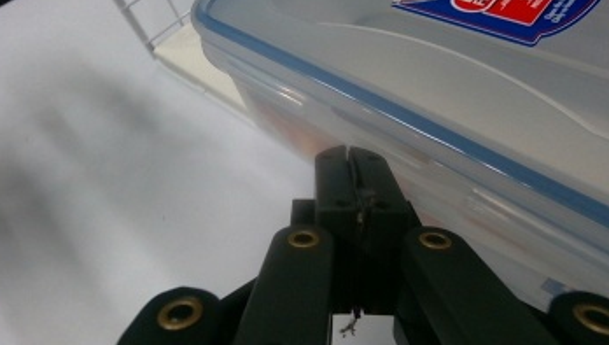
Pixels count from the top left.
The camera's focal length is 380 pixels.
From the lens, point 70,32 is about 31.9 cm away.
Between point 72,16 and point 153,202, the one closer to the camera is point 153,202.
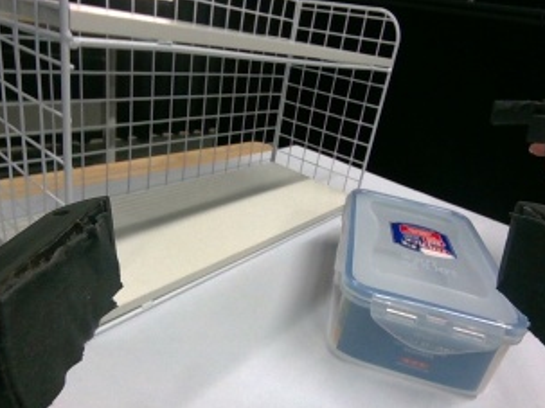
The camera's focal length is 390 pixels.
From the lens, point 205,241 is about 37.3 cm away.
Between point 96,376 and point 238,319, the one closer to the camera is point 96,376.
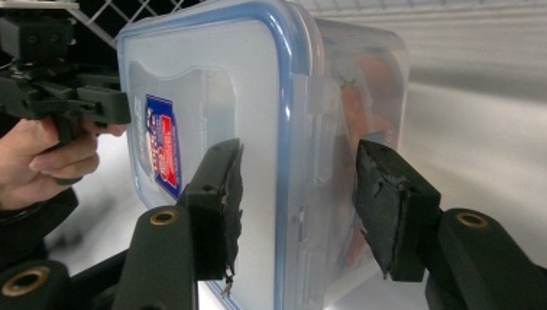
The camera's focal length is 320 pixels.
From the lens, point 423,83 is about 21.0 cm away.
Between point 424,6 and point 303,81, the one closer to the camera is point 303,81.
